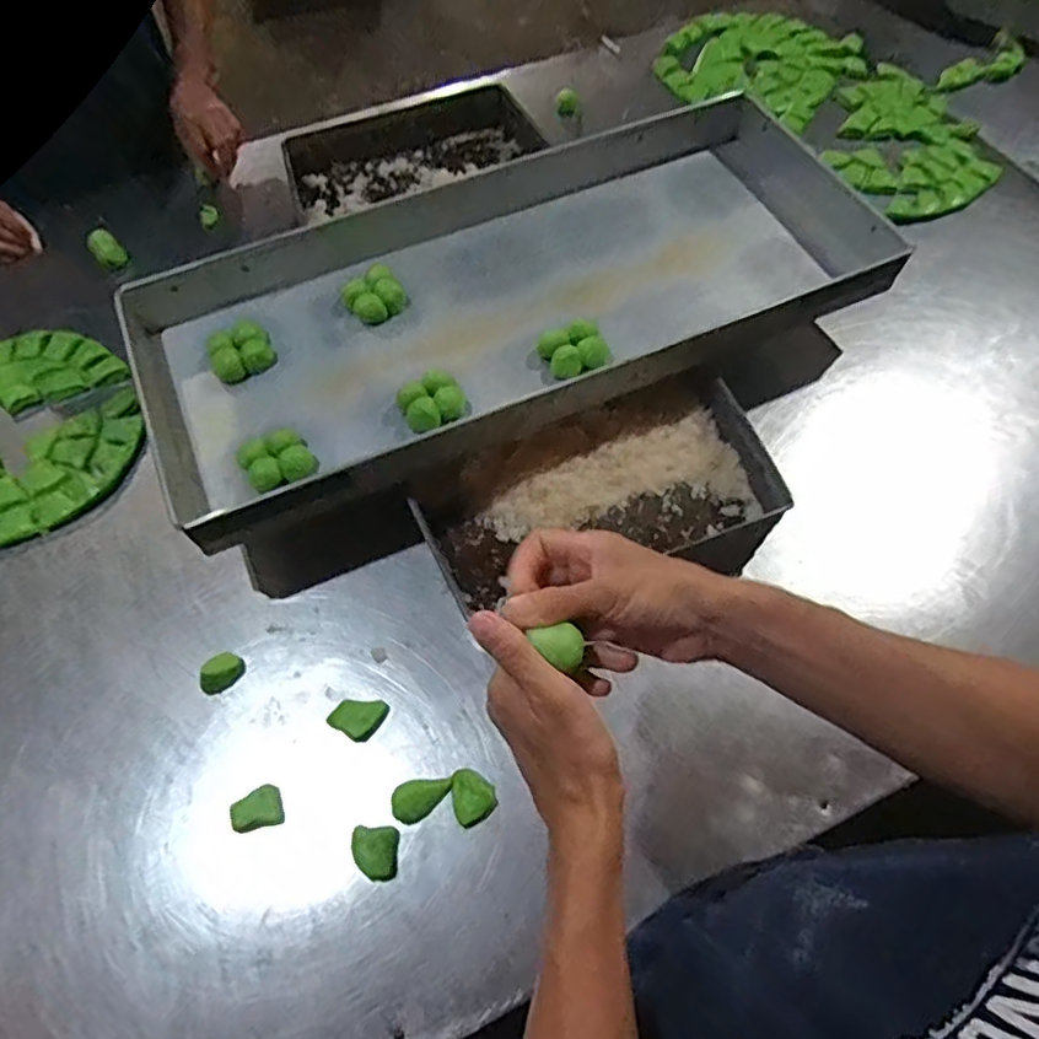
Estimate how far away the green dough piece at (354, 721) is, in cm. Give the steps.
Opposite edges: (326, 719), (386, 719)
Physical span ≈ 5.7 cm
Apparent span = 386 - 326 = 60 px
Focal length ≈ 700 px
Distance = focal length · physical span / apparent span = 700 · 5.7 / 60 = 66.5 cm
